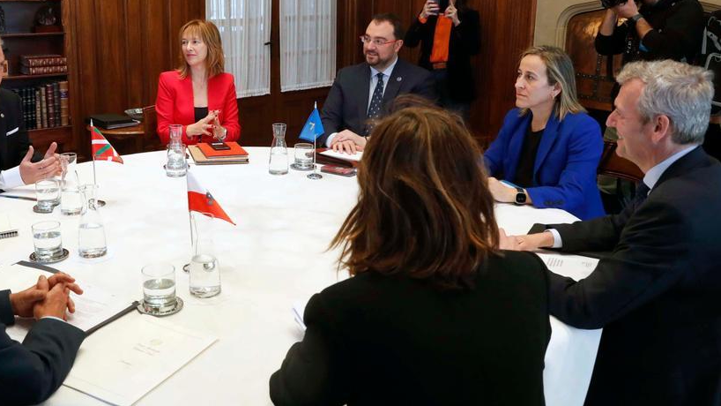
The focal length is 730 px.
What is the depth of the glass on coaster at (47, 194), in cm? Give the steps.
Edges: (46, 179), (46, 213)
Actual span ≈ 13.0 cm
Span in pixels = 213 - 179 = 34 px
Depth = focal length * actual span / span in pixels = 730 * 13.0 / 34 = 279.1 cm
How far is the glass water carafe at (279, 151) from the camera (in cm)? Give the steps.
Edges: (278, 122), (278, 175)
Actual span ≈ 23.9 cm
Span in pixels = 175 - 122 = 53 px
Depth = focal length * actual span / span in pixels = 730 * 23.9 / 53 = 329.2 cm
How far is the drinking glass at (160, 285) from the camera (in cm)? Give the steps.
Edges: (160, 262), (160, 315)
Actual span ≈ 14.1 cm
Span in pixels = 315 - 262 = 53 px
Depth = focal length * actual span / span in pixels = 730 * 14.1 / 53 = 194.2 cm
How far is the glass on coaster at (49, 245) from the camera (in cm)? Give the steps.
Edges: (49, 221), (49, 263)
Actual span ≈ 13.3 cm
Span in pixels = 263 - 221 = 42 px
Depth = focal length * actual span / span in pixels = 730 * 13.3 / 42 = 231.2 cm
